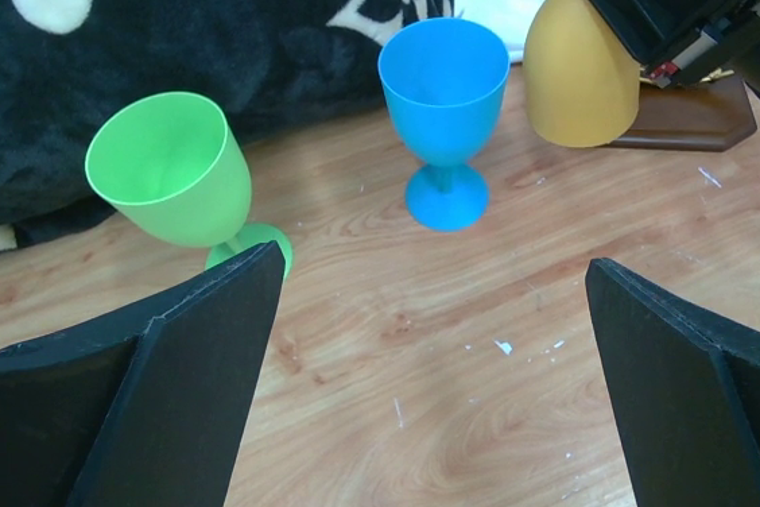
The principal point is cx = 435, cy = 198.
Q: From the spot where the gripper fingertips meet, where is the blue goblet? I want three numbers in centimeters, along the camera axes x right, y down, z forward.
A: (0.7, -11.5, 23.5)
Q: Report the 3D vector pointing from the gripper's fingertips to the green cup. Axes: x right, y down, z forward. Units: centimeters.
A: (-18.7, -4.5, 21.4)
